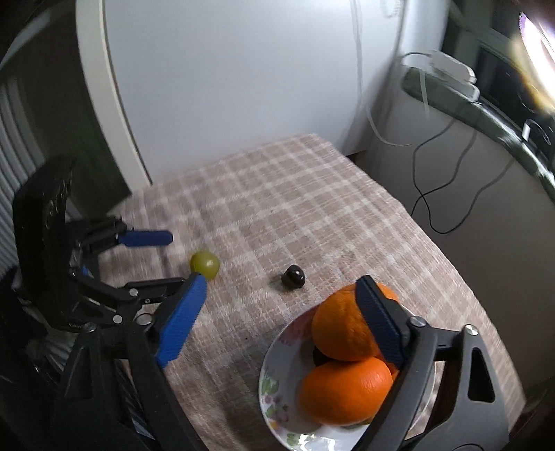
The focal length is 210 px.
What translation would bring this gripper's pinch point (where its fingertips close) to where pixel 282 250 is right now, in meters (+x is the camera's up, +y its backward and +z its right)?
(-0.002, -0.130, 0.003)

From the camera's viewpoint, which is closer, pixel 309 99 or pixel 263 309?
pixel 263 309

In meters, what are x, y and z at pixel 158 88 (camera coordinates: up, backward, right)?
(0.192, -0.233, -0.176)

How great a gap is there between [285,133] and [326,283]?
327 millimetres

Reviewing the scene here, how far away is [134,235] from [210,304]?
0.109 meters

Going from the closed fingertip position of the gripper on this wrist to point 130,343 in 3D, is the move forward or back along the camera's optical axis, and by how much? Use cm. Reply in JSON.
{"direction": "back", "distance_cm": 7.7}

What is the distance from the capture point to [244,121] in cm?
36.1

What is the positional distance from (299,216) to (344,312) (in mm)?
175

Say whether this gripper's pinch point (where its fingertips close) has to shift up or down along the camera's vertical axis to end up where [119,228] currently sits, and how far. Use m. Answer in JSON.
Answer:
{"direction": "up", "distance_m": 0.027}

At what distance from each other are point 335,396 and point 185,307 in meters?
0.123

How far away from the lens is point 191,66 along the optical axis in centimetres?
23.6

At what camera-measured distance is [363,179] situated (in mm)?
346

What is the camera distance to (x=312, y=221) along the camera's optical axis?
0.288 meters

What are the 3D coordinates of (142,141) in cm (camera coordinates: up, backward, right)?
(12.7, -27.8, -22.1)

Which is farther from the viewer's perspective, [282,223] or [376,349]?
[282,223]

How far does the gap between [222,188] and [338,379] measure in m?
0.288

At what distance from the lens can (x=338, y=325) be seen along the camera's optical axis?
12.9cm

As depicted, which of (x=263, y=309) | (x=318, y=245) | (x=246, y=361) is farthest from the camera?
(x=318, y=245)

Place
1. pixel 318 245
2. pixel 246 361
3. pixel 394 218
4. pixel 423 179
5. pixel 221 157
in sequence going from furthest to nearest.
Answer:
1. pixel 423 179
2. pixel 221 157
3. pixel 394 218
4. pixel 318 245
5. pixel 246 361

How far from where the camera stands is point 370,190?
0.330 meters

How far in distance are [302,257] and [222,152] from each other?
0.257 meters

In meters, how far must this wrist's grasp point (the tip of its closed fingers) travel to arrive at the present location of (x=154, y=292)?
0.100

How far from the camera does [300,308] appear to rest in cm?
21.5

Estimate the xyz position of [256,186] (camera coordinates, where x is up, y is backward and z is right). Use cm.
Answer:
(5.1, -32.6, -3.5)

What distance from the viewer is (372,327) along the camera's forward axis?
3.23 inches

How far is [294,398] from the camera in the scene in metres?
0.141
